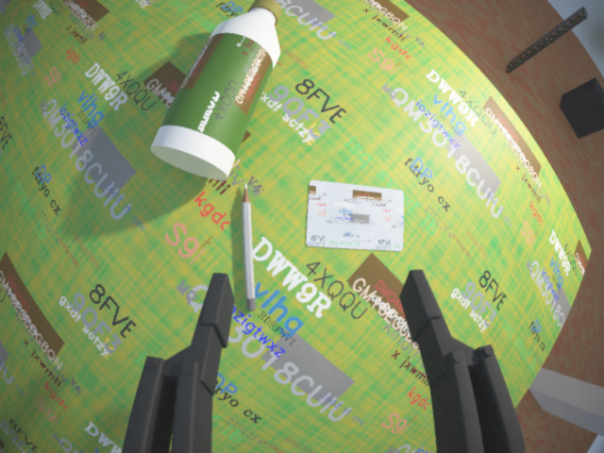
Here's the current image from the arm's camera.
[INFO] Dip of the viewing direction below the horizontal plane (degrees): 80 degrees
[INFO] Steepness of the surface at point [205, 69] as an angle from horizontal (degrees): 16 degrees
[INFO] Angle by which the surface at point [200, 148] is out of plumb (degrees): 64 degrees
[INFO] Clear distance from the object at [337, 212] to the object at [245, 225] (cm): 4.3 cm
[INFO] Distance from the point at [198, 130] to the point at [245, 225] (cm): 8.1 cm
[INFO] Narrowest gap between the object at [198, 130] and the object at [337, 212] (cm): 6.4 cm
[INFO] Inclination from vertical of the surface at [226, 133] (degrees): 39 degrees
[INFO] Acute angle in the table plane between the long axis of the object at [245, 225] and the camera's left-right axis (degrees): 87 degrees
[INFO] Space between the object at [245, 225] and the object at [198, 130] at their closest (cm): 1.8 cm
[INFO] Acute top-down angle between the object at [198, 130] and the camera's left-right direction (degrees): 73 degrees
